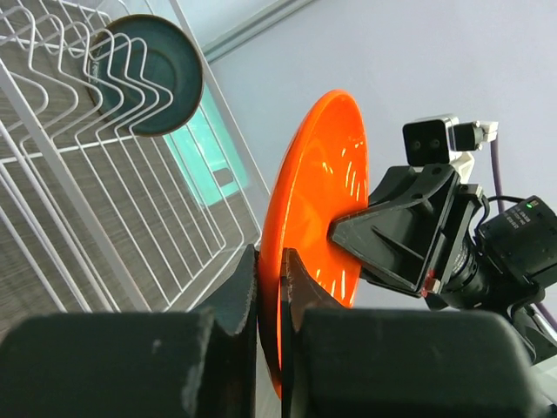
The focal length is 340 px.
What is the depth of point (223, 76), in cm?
74.9
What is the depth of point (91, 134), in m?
0.39
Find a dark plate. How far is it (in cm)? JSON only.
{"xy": [172, 65], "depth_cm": 41.3}
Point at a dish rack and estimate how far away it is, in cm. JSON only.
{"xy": [118, 217], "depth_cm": 38.1}
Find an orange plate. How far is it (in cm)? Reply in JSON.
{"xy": [322, 182], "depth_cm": 19.4}
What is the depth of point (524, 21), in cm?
58.4
